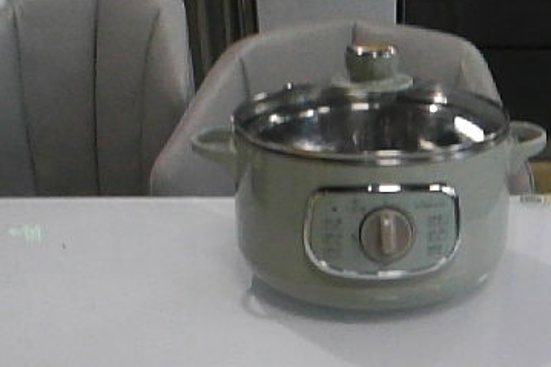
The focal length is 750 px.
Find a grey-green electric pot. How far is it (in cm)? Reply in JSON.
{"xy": [373, 194], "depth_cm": 55.8}
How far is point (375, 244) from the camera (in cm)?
56.8
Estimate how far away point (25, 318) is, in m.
0.62
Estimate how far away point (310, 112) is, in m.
0.66
